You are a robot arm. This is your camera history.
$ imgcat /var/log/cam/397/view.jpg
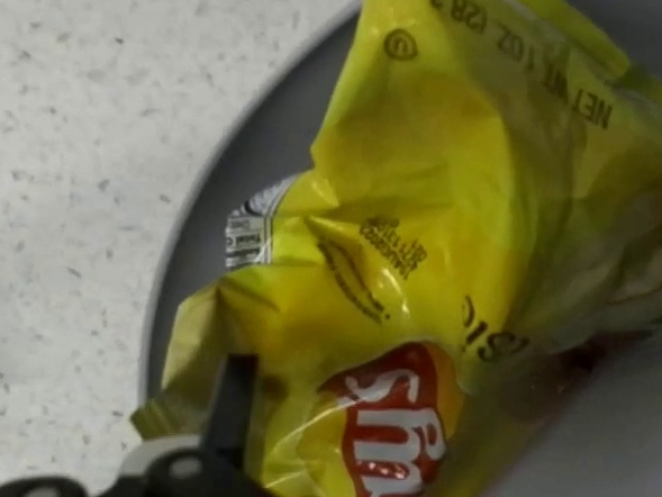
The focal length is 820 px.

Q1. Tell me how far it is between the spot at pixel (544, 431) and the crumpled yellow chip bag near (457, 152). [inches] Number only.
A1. 5

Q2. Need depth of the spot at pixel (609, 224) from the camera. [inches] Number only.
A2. 7

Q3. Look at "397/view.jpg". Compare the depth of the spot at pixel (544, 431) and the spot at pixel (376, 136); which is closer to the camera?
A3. spot at pixel (376, 136)

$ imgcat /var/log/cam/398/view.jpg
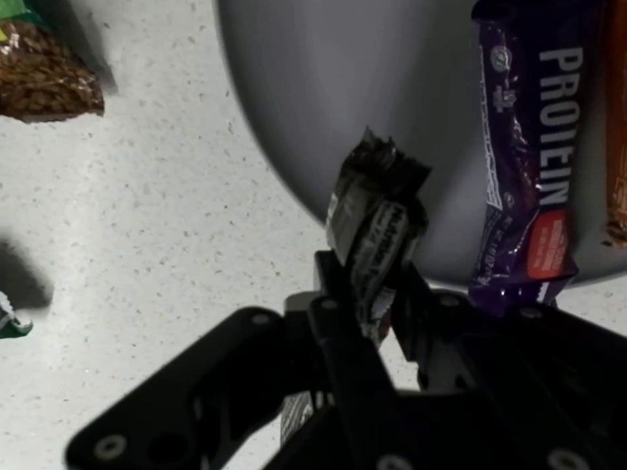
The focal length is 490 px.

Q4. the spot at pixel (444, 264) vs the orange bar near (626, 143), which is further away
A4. spot at pixel (444, 264)

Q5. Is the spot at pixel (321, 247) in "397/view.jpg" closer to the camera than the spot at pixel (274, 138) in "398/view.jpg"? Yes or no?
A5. yes

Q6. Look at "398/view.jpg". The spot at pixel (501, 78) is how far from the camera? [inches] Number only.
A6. 7

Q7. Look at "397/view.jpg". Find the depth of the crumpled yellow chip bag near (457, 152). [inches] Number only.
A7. 6

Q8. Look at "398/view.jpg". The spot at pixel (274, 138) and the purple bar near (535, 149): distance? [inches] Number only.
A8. 4

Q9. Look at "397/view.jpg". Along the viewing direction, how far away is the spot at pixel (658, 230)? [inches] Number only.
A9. 7

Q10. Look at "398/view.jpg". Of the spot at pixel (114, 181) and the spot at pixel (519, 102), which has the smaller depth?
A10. spot at pixel (519, 102)

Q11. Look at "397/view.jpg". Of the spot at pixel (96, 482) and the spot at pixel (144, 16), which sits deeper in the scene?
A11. spot at pixel (96, 482)

